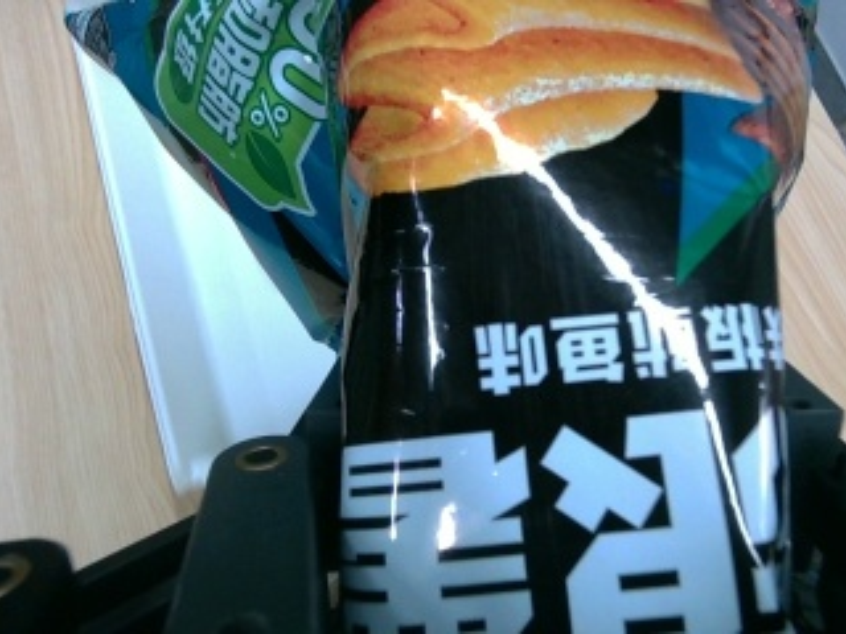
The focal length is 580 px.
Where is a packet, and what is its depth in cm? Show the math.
Position in the image: (575, 138)
Edges: (347, 317), (781, 317)
Size in the image = 781 - 347 = 434 px
Real size: about 5.1 cm
Distance = focal length * real size / size in the image = 580 * 5.1 / 434 = 6.8 cm
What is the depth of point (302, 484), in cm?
6.6
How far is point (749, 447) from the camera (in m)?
0.062
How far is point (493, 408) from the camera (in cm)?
6.3
